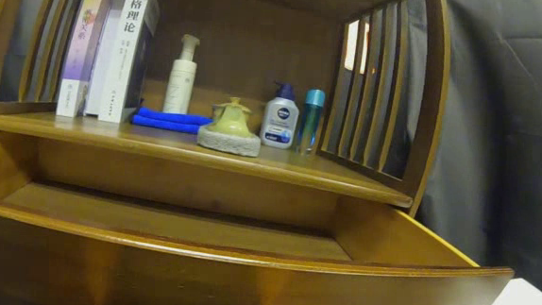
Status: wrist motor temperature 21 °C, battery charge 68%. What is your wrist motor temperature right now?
21 °C

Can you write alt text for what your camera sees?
A wooden cabinet with books, bottles and a blue cloth on its shelf, above an open, empty-looking drawer.

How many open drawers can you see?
You can see one open drawer.

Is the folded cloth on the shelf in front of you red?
No, it's blue.

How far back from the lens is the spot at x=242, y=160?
311 millimetres

